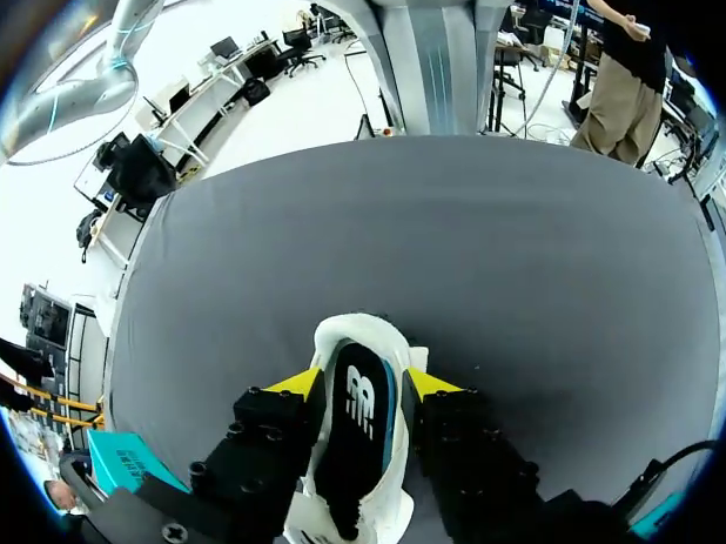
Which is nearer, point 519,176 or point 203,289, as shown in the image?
point 519,176

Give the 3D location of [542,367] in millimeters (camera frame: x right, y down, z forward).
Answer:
(181, 96, 190)

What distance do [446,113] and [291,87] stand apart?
3.01 m

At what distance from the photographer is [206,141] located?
2.62m

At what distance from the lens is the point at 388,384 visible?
140mm

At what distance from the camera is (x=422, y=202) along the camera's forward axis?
0.30 meters

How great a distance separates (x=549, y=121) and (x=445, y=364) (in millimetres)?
2164

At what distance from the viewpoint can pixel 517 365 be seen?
0.653ft

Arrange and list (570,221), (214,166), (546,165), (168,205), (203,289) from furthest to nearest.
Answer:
(214,166)
(168,205)
(203,289)
(546,165)
(570,221)

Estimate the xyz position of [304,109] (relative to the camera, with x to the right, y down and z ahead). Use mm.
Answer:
(-577, -1607, 2034)

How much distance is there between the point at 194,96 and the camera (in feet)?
6.24

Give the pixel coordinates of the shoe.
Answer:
[361,337]

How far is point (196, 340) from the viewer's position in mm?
317

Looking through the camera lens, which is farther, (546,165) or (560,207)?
(546,165)

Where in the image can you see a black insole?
[353, 438]

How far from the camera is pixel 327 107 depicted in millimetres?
1921

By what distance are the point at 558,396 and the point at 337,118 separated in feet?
7.12

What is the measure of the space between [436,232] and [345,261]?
114mm

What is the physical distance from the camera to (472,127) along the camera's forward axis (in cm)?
63.0
